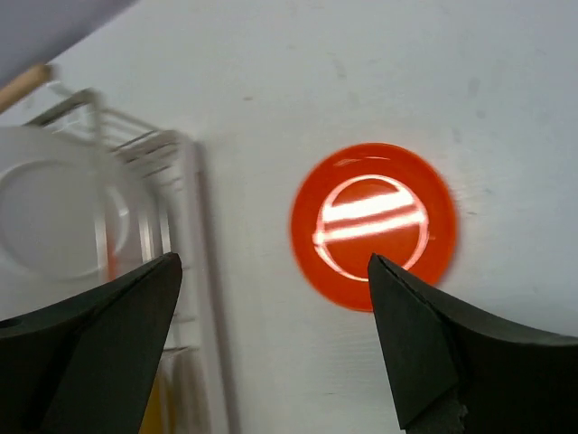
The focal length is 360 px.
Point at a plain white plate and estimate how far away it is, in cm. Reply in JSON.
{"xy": [49, 202], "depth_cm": 31.2}
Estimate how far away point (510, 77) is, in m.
0.282
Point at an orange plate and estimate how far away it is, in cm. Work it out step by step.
Position in the image: (372, 198)
Opposite edges: (296, 255), (448, 191)
Size in the image = sqrt((448 - 296)^2 + (255 - 191)^2) = 165 px
Actual size: about 14.9 cm
Depth = focal length * actual size / size in the image = 360 * 14.9 / 165 = 32.5 cm
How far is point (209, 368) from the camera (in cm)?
37.5
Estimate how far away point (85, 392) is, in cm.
8.0
